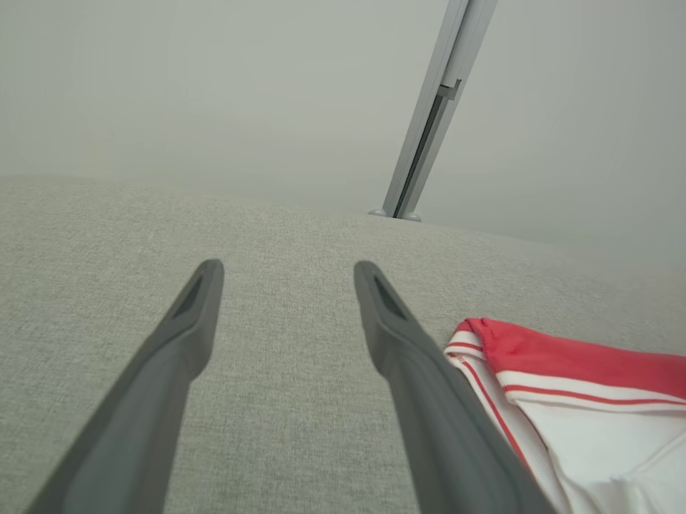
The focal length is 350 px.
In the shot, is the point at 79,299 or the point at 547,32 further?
the point at 547,32

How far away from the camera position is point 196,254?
0.274 meters

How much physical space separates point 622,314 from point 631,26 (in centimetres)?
55.6

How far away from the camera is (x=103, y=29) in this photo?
488 millimetres

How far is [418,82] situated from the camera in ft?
2.002

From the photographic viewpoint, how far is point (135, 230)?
288mm

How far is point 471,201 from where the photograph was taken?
0.762 m

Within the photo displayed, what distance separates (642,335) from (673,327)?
0.174 ft

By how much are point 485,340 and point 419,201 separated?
553 millimetres

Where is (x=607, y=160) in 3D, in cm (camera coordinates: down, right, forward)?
(-19.3, 52.3, 73.0)

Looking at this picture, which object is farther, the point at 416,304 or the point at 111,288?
the point at 416,304

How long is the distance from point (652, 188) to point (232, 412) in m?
0.949

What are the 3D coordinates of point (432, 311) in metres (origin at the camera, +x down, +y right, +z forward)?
(0.041, 0.068, 0.279)

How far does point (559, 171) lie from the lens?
737 mm

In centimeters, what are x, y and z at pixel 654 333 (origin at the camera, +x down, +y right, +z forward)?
(6.6, 26.8, 32.5)

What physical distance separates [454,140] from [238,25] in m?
0.434

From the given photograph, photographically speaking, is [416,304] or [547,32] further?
[547,32]

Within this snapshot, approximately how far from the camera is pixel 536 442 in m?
0.204

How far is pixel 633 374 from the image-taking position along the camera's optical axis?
0.799ft

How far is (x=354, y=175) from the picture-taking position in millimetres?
692

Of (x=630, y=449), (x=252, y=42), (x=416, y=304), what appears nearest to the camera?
(x=630, y=449)

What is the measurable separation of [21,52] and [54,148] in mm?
163

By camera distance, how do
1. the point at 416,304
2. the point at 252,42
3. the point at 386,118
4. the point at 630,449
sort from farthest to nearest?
the point at 386,118 → the point at 252,42 → the point at 416,304 → the point at 630,449
